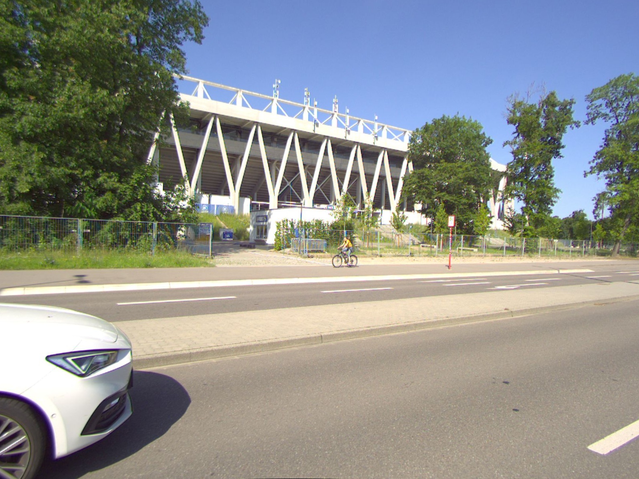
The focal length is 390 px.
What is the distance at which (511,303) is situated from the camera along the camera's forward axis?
935 cm

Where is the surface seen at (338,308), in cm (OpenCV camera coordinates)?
(37, 136, 804)

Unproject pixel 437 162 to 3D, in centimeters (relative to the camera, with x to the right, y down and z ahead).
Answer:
(1597, -1013, 5478)

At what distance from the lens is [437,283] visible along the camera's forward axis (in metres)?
15.4

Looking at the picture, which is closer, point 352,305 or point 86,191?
point 352,305

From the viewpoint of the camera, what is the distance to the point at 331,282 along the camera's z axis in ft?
48.6

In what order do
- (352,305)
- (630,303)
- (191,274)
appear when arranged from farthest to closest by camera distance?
(191,274), (630,303), (352,305)

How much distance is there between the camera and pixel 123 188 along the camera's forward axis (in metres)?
20.9

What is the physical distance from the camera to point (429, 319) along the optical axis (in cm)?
736

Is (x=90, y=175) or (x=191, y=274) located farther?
(x=90, y=175)

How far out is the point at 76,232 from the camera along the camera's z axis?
20230 millimetres

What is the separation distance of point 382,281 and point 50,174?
16117mm

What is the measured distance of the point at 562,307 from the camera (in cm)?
971

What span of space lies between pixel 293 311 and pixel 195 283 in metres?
6.72

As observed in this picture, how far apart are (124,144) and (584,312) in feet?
74.0

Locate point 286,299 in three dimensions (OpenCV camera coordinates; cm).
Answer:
(-84, 148, 994)

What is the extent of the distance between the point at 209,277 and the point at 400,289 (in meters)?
6.59

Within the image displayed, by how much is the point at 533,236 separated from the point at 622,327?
180 ft

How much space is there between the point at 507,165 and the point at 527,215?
6.64 metres

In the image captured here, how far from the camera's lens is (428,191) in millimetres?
55342

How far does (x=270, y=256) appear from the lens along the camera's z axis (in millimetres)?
24663

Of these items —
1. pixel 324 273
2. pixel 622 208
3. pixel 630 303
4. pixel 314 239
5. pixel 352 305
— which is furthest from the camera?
pixel 622 208

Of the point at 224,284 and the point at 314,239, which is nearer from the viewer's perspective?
the point at 224,284
